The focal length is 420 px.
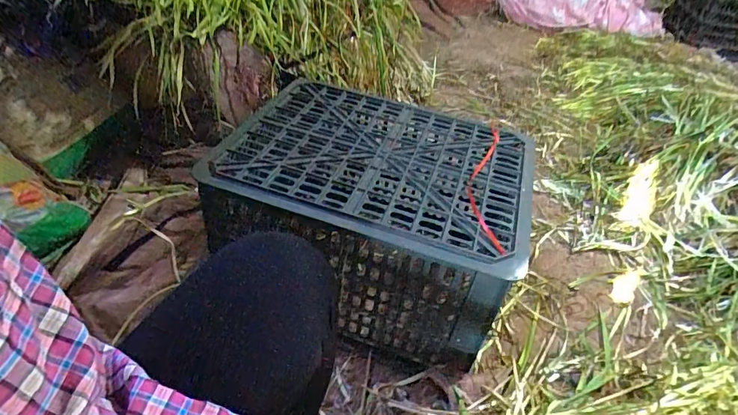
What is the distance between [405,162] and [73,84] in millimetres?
733

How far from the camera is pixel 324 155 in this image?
68.3cm

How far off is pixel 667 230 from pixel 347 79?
0.864 m

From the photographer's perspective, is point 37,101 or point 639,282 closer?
point 37,101

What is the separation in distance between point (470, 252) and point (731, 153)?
85.6 cm

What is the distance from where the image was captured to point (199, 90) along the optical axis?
95.7cm

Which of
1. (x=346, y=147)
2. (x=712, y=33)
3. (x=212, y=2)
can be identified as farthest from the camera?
(x=712, y=33)

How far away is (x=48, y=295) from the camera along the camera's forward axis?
244 mm

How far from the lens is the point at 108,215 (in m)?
0.930

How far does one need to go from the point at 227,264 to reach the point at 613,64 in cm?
174.1

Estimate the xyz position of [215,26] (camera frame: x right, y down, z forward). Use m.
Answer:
(-0.306, -0.359, 0.836)

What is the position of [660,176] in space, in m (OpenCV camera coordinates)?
(0.762, -0.081, 1.099)

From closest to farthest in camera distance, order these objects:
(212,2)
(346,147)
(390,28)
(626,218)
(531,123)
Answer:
1. (346,147)
2. (212,2)
3. (626,218)
4. (390,28)
5. (531,123)

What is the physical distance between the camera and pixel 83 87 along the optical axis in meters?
0.894

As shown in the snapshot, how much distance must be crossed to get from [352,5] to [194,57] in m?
0.362

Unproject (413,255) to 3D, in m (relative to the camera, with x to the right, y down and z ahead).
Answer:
(0.059, 0.063, 0.556)

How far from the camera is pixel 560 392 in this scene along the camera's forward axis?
28.19 inches

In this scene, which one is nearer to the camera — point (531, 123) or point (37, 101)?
point (37, 101)

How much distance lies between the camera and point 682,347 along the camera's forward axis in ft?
2.695

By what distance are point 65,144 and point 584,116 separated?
156.6cm

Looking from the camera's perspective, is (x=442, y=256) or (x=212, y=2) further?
(x=212, y=2)

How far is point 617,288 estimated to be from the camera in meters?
0.939

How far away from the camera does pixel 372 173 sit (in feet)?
2.174
